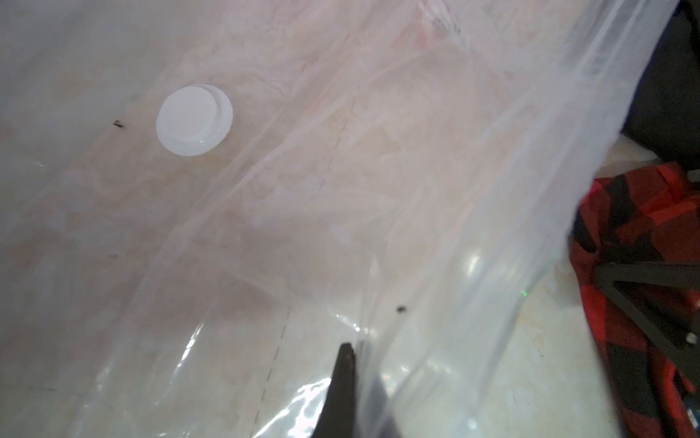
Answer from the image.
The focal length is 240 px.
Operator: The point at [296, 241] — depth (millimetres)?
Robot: 178 mm
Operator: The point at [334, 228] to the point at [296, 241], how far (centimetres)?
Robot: 3 cm
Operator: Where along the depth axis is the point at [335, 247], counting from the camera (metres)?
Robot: 0.18 m
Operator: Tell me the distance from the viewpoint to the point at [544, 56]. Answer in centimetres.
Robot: 26 cm
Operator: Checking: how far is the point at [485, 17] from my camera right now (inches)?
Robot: 10 in
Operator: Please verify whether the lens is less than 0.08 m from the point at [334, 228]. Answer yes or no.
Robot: no
